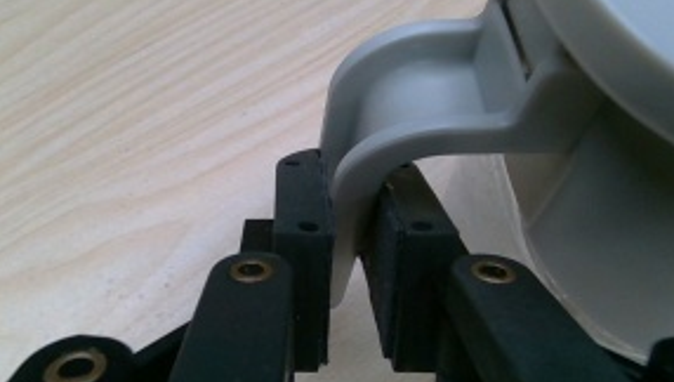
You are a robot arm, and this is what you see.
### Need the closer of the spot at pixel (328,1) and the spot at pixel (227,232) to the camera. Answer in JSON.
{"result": "spot at pixel (227,232)"}

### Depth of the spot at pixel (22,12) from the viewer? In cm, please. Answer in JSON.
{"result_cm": 21.6}

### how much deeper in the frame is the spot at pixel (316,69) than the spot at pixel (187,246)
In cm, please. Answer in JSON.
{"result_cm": 4.4}

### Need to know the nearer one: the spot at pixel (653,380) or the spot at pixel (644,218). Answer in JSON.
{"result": "spot at pixel (653,380)"}

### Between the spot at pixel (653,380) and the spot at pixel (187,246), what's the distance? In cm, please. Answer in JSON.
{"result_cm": 12.8}

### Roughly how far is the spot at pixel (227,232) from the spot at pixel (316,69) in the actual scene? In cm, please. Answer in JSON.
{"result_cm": 7.8}

